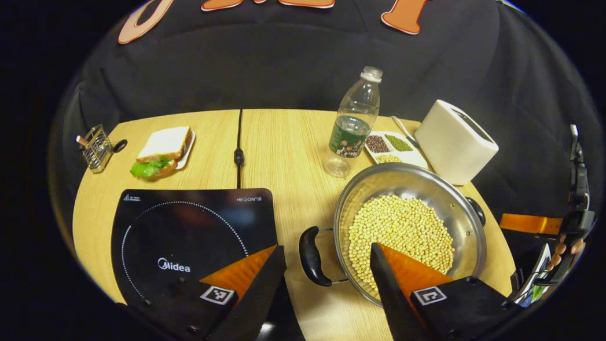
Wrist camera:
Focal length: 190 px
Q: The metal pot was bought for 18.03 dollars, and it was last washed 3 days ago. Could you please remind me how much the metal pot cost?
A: The metal pot cost 18.03 dollars.
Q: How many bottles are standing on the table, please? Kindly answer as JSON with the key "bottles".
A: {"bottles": 1}
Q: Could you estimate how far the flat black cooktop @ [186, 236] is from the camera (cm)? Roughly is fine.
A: 18 cm
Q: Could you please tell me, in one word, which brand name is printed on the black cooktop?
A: Midea
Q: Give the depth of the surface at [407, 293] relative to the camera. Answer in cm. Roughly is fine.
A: 6 cm
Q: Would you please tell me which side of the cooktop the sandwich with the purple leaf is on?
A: Its leaf is green, not purple; behind the cooktop.
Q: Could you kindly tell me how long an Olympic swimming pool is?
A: An Olympic swimming pool is 50 metres long.
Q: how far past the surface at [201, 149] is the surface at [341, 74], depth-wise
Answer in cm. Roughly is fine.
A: 15 cm
